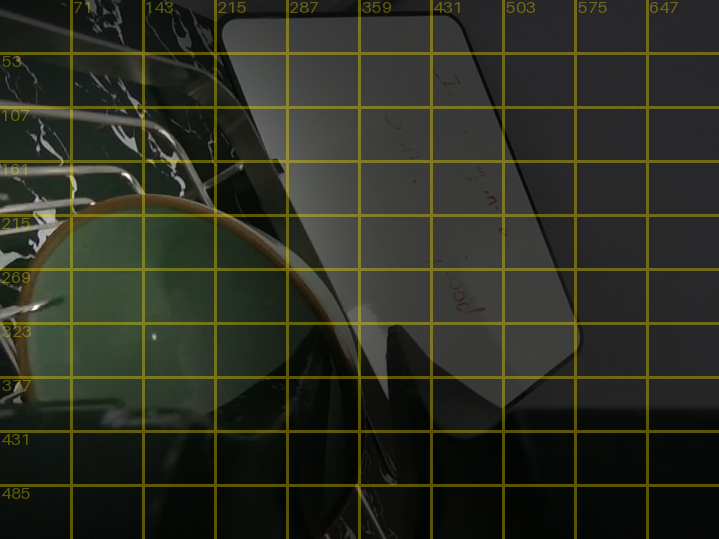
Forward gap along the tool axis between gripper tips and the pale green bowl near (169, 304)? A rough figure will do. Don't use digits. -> nineteen millimetres
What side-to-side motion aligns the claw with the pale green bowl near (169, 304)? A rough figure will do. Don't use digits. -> seventy-four millimetres to the left
